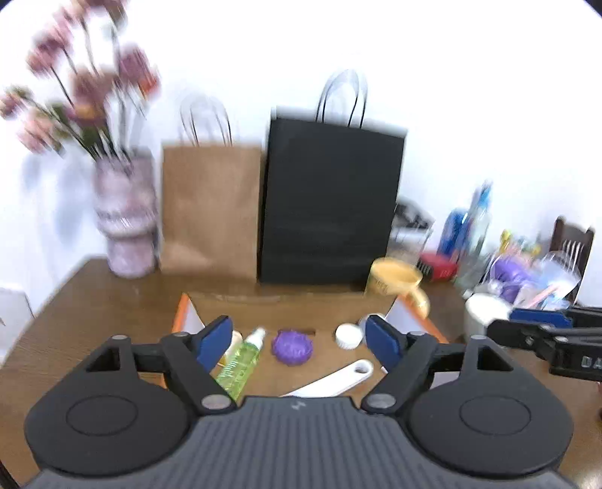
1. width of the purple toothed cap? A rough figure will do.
roughly 6 cm
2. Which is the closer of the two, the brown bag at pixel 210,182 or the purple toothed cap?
the purple toothed cap
